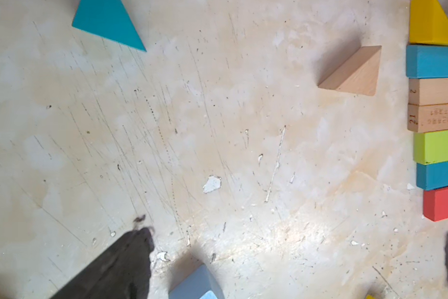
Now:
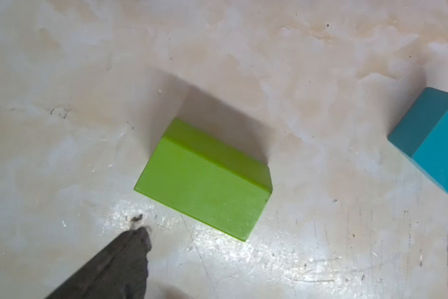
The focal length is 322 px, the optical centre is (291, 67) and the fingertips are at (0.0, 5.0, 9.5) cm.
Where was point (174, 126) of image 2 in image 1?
out of view
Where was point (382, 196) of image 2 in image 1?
[103, 84]
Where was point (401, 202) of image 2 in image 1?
[127, 83]
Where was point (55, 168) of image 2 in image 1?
out of view
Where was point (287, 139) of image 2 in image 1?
out of view
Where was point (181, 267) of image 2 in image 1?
out of view
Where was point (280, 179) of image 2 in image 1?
out of view
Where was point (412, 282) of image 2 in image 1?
[175, 151]
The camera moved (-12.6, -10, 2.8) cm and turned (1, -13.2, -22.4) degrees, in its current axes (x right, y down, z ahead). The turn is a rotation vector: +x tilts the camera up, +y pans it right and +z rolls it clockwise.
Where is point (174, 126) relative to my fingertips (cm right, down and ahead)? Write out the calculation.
In image 1: out of view, so can't triangulate
Depth ≈ 16.5 cm
Right of the camera ≈ -6.0 cm
Down from the camera ≈ 2.8 cm
From the fingertips = (right, down, depth) - fingertips = (-6.0, 2.8, 16.5) - (0.0, 5.0, 9.5) = (-6.0, -2.2, 7.0) cm
Is that point where the fingertips would close? no
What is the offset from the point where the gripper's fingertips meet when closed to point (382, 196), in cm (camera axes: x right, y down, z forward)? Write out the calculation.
In image 1: (103, 84)
Lens distortion: small
Without the rotation = (103, 84) rotated by (-1, 13.2, 22.4) degrees = (196, 35)
Shift in x = 196 - 382 = -186 px
Pixels from centre = 196 - 291 = -95 px
Depth = (focal length * move right - pixels from centre * move ahead) / shift = (322 * (-12.6) - (-95) * 2.8) / (-186) = (-4057.2 - (-266)) / (-186) = -3791.2 / (-186) = 20.4 cm
Right of the camera ≈ 5.8 cm
Down from the camera ≈ 7.6 cm
From the fingertips = (right, down, depth) - fingertips = (5.8, 7.6, 20.4) - (0.0, 5.0, 9.5) = (5.8, 2.6, 10.9) cm
Is that point where the fingertips would close? no
